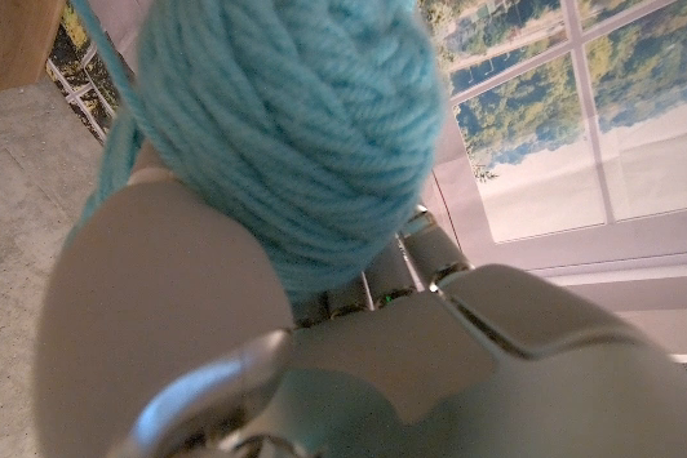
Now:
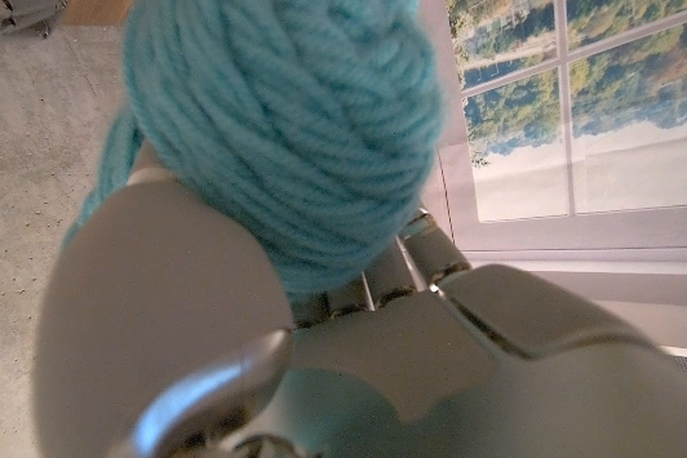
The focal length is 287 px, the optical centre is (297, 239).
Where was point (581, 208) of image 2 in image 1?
[622, 213]
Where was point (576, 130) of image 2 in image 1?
[604, 124]
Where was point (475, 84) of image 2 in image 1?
[467, 87]
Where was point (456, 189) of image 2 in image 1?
[461, 209]
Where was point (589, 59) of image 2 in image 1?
[611, 36]
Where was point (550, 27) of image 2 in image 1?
[554, 5]
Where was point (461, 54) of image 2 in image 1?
[444, 55]
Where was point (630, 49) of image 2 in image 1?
[666, 16]
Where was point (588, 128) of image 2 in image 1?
[619, 119]
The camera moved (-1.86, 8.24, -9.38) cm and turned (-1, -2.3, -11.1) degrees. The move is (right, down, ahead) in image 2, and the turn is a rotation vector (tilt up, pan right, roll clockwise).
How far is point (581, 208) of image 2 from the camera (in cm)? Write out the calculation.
Same point in image 1: (622, 213)
Lens distortion: small
Corrected for the turn = (622, 213) rotated by (1, 2.3, 11.1) degrees = (649, 274)
Disparity in x = 649 − 581 = 68 px
Pixels from centre = 649 − 297 = 352 px
Depth = (focal length × move right − pixels from centre × move ahead) ÷ disparity = (287 × (-1.86) − 352 × (-9.38)) ÷ 68 = (-533.82 − (-3301.76)) ÷ 68 = 2767.94 ÷ 68 = 40.7 cm
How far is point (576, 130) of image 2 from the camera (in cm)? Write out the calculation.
Same point in image 1: (604, 124)
Lens distortion: small, but non-square pixels can throw off triangulation
Estimated depth ≈ 38.6 cm
